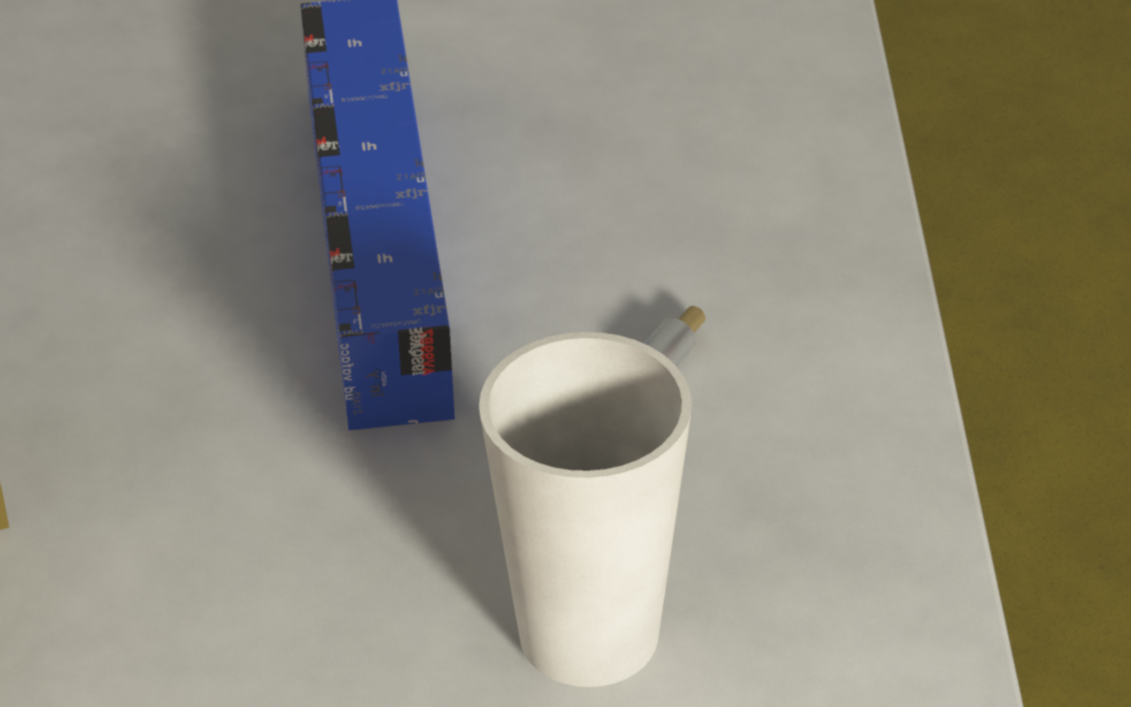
which is deeper the cup or the box @ (376, 216)
Format: JSON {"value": "box"}
Can you tell whether the cup is broader than 44 millimeters? Format: JSON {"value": true}
What does the cup measure lengthwise in mm? Format: JSON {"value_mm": 118}
Estimate, in the real 3D scene, the distance from the box @ (376, 216) to the cup @ (587, 520). Use mm. Format: JSON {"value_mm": 214}
